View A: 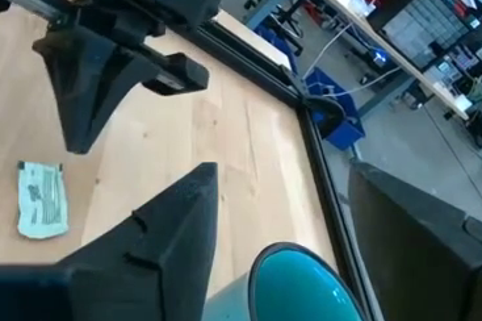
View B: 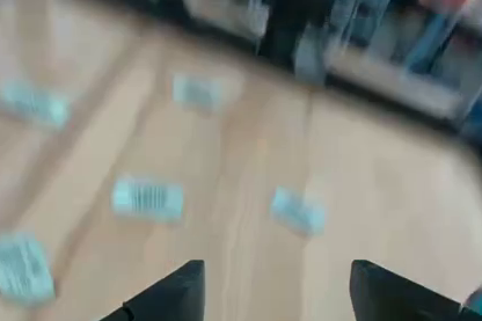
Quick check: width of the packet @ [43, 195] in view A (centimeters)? 3.1 cm
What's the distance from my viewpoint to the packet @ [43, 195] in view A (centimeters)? 30.1 cm
